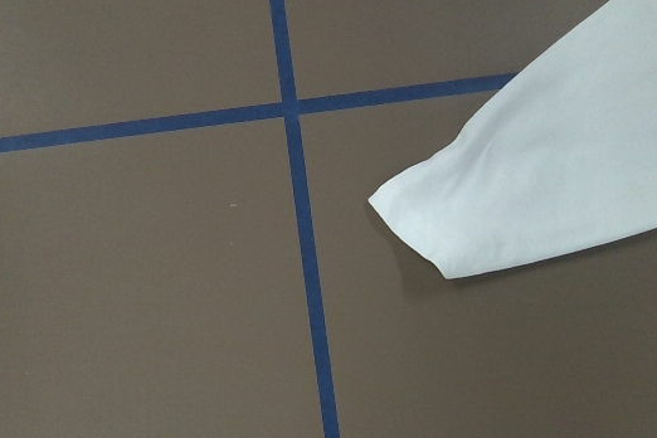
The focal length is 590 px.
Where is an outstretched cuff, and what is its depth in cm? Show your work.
Position in the image: (535, 173)
Edges: (519, 71), (650, 230)
Span in the image = √((650 − 519)² + (230 − 71)²) = 206 px
Physical span ≈ 13.3 cm
Depth = focal length × physical span / span in the image = 590 × 13.3 / 206 = 38.1 cm
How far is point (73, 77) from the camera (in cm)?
39.3
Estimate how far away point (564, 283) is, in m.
0.384
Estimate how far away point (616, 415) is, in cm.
38.0
